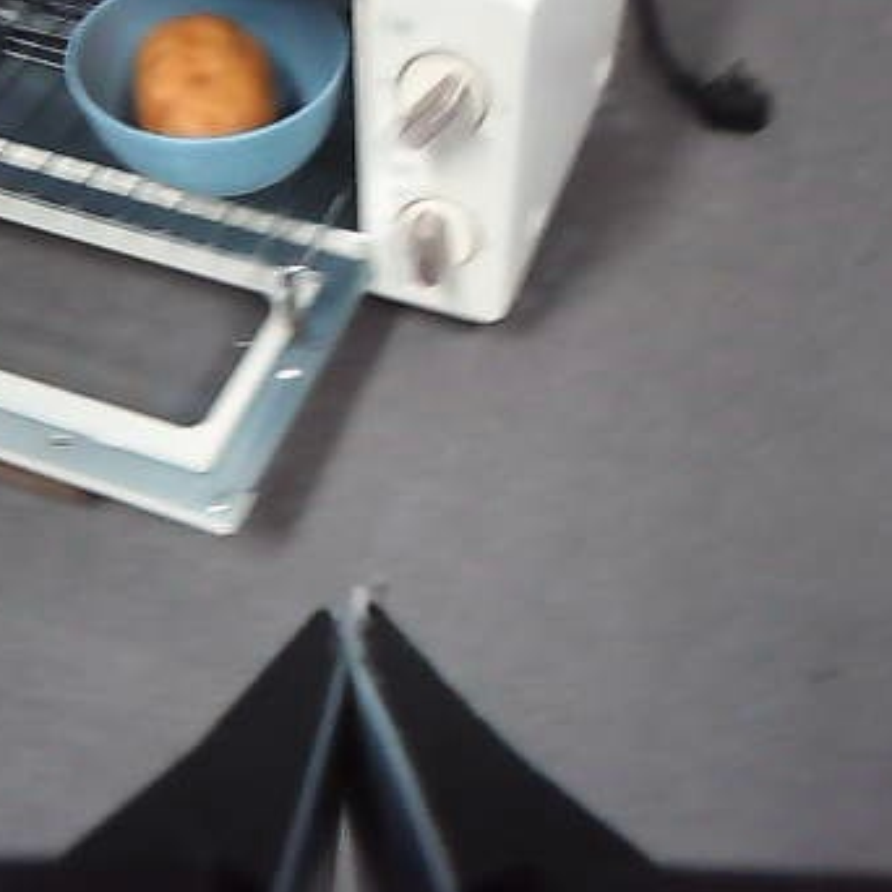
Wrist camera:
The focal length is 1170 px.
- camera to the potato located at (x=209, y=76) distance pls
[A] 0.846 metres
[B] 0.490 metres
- B
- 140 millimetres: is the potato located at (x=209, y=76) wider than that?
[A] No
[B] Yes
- A
